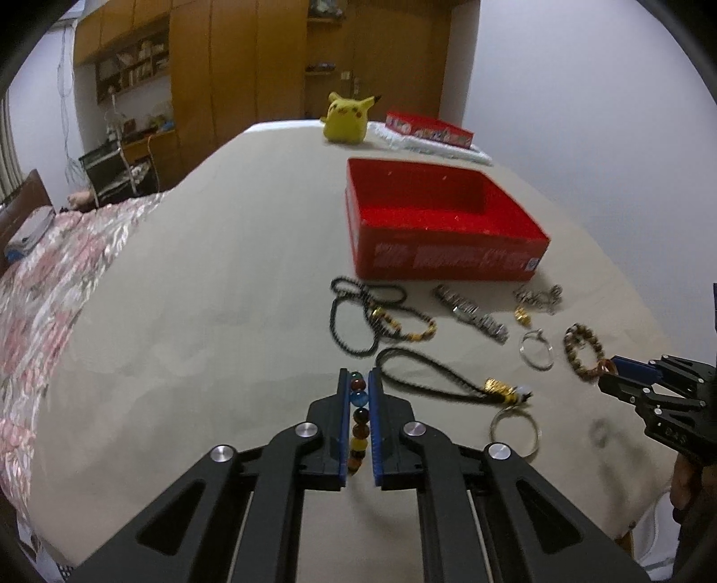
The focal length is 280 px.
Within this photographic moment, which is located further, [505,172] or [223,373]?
[505,172]

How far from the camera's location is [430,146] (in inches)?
27.42

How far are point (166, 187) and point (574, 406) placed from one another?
2890 millimetres

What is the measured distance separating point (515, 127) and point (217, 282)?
1.867m

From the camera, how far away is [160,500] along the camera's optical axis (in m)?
0.040

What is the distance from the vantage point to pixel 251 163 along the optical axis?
0.559 meters

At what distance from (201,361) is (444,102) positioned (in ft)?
9.654

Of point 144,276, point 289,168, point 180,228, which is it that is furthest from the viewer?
point 289,168

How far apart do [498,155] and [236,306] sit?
1951 mm

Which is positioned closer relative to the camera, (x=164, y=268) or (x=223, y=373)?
(x=223, y=373)

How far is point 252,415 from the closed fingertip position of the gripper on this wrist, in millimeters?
107

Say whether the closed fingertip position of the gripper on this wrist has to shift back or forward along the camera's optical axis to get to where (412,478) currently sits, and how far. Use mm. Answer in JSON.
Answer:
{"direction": "back", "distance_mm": 68}

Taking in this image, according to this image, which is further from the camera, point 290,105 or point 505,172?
point 290,105

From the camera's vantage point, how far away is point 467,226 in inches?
15.97

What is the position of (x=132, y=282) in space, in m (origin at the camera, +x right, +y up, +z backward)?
(-0.298, 0.031, -0.271)

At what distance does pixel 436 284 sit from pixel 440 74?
288.1 cm

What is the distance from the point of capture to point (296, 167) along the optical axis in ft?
1.749

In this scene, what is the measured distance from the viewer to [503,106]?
4.255ft

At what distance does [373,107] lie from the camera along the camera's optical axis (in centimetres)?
219.2

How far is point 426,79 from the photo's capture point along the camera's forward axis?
197.1 cm

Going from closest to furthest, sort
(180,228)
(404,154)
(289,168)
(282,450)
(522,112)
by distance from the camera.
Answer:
(282,450) → (180,228) → (289,168) → (404,154) → (522,112)

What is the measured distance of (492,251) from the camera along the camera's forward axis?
0.282 meters

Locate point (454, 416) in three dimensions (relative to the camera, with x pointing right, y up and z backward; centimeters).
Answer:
(7.5, -8.7, -19.4)

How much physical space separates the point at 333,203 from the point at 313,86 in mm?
2152

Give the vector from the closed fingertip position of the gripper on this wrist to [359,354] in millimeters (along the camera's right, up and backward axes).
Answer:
(1, -6, -98)

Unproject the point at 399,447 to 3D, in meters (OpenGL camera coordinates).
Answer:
(0.012, -0.041, -0.072)

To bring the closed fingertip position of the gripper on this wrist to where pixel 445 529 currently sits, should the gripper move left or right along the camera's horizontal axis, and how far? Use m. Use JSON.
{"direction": "right", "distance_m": 0.017}
